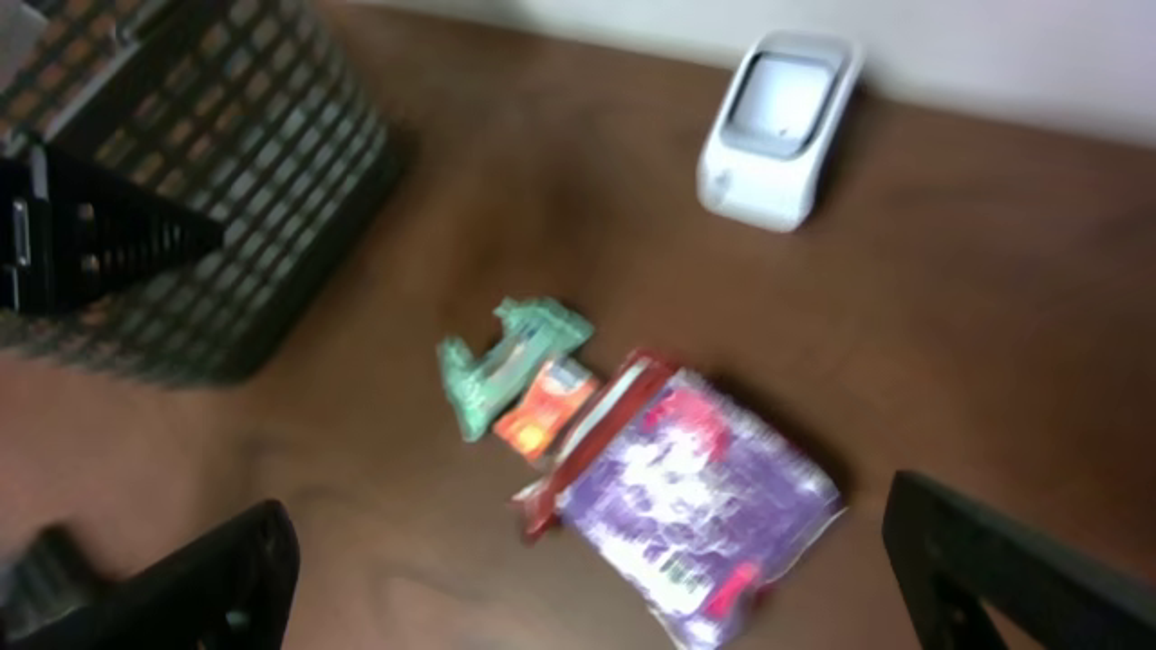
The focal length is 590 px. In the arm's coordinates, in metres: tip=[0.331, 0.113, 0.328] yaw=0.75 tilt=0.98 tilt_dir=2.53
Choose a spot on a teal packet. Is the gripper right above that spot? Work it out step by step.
Teal packet: at (548, 331)
Where the gripper would land: (719, 623)
Gap right in the image ≈ -0.114 m
Gap up in the image ≈ 0.212 m
Image right, in the arm's axes = (cos(yaw), sin(yaw)) = (cos(0.75), sin(0.75)) = (0.732, 0.682)
Image up, in the arm's axes = (-sin(yaw), cos(yaw)) = (-0.682, 0.732)
Move = gap right * image right + gap up * image up = -0.114 * (0.732, 0.682) + 0.212 * (-0.682, 0.732) = (-0.228, 0.077) m
Target = tip + move = (0.331, 0.113) + (-0.228, 0.077) = (0.103, 0.190) m
Distance to move = sqrt((-0.228)^2 + 0.077^2) = 0.241 m
Lined up (within 0.02 m)? 0.241 >= 0.02, so no
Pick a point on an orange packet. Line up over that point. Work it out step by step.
Orange packet: at (564, 385)
Where the gripper would land: (719, 623)
Gap right in the image ≈ -0.101 m
Gap up in the image ≈ 0.166 m
Image right, in the arm's axes = (cos(yaw), sin(yaw)) = (cos(0.75), sin(0.75)) = (0.732, 0.682)
Image up, in the arm's axes = (-sin(yaw), cos(yaw)) = (-0.682, 0.732)
Move = gap right * image right + gap up * image up = -0.101 * (0.732, 0.682) + 0.166 * (-0.682, 0.732) = (-0.187, 0.053) m
Target = tip + move = (0.331, 0.113) + (-0.187, 0.053) = (0.144, 0.166) m
Distance to move = sqrt((-0.187)^2 + 0.053^2) = 0.194 m
Lined up before moving (within 0.02 m)? 0.194 >= 0.02, so no
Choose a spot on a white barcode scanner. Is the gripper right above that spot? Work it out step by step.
White barcode scanner: at (792, 83)
Where the gripper would land: (719, 623)
Gap right in the image ≈ 0.098 m
Gap up in the image ≈ 0.364 m
Image right, in the arm's axes = (cos(yaw), sin(yaw)) = (cos(0.75), sin(0.75)) = (0.732, 0.682)
Image up, in the arm's axes = (-sin(yaw), cos(yaw)) = (-0.682, 0.732)
Move = gap right * image right + gap up * image up = 0.098 * (0.732, 0.682) + 0.364 * (-0.682, 0.732) = (-0.177, 0.333) m
Target = tip + move = (0.331, 0.113) + (-0.177, 0.333) = (0.154, 0.446) m
Distance to move = sqrt((-0.177)^2 + 0.333^2) = 0.377 m
Lined up (within 0.02 m)? 0.377 >= 0.02, so no
